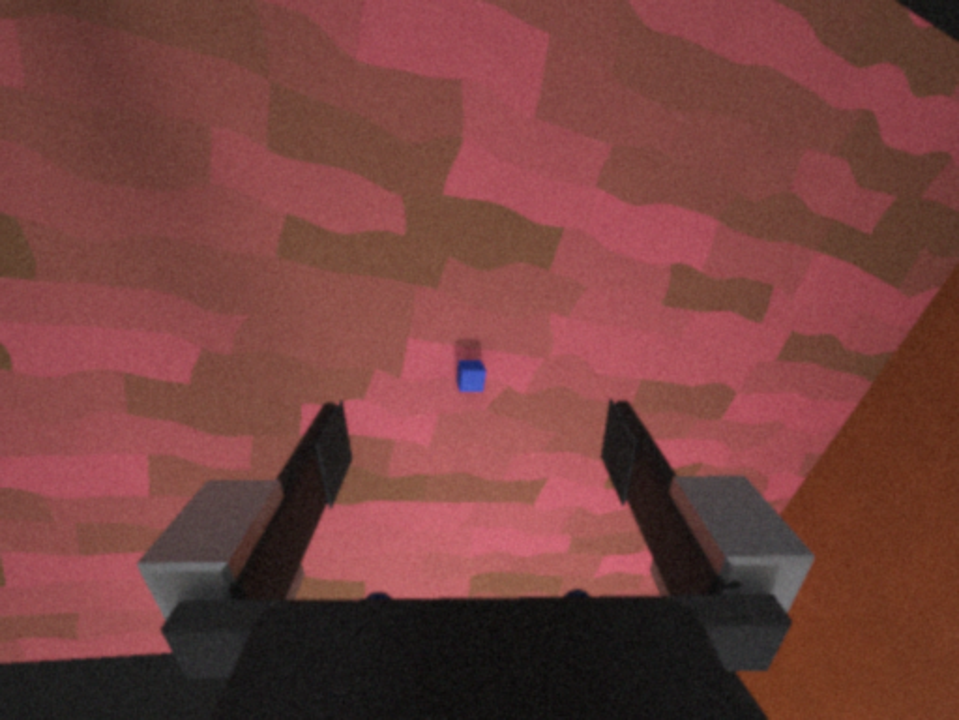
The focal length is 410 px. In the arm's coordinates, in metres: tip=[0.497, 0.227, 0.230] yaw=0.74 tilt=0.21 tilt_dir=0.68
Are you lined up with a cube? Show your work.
Cube: at (471, 375)
Going straight down, the gripper lands at: (420, 274)
Gap right in the image ≈ 0.036 m
Gap up in the image ≈ -0.085 m
Image right, in the arm's axes = (cos(yaw), sin(yaw)) = (cos(0.74), sin(0.74)) = (0.738, 0.674)
Image up, in the arm's axes = (-sin(yaw), cos(yaw)) = (-0.674, 0.738)
Move = gap right × image right + gap up × image up = 0.036 × (0.738, 0.674) + (-0.085) × (-0.674, 0.738) = (0.084, -0.038) m
Goal = tip + move = (0.497, 0.227) + (0.084, -0.038) = (0.581, 0.189) m
Length of the move = √(0.084² + (-0.038)²) = 0.092 m
Lined up (within 0.02 m)? 0.092 ≥ 0.02, so no
